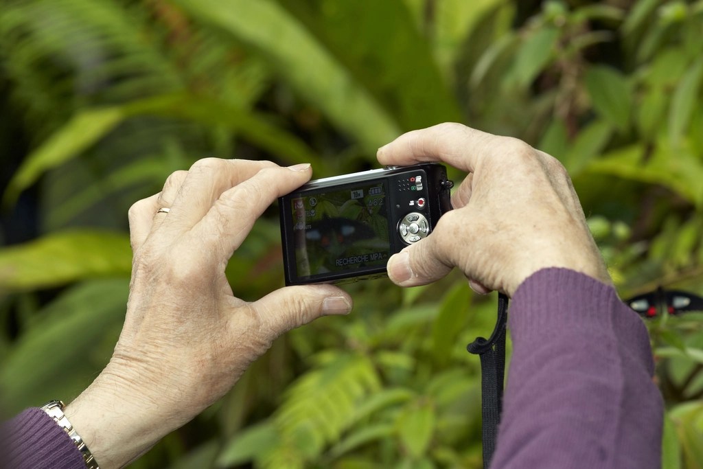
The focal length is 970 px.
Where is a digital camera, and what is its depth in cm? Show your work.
Location: (358, 221)
Edges: (284, 253), (451, 182)
Size in the image = sqrt((451 - 284)^2 + (253 - 182)^2) = 181 px
True size: about 10.3 cm
Depth = focal length * true size / size in the image = 970 * 10.3 / 181 = 55.2 cm
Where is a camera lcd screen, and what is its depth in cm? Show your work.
Location: (341, 230)
Edges: (295, 249), (387, 211)
Size in the image = sqrt((387 - 295)^2 + (249 - 211)^2) = 100 px
True size: about 5.7 cm
Depth = focal length * true size / size in the image = 970 * 5.7 / 100 = 55.3 cm
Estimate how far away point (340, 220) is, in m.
0.56
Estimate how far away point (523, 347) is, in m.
0.43
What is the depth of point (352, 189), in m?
0.56
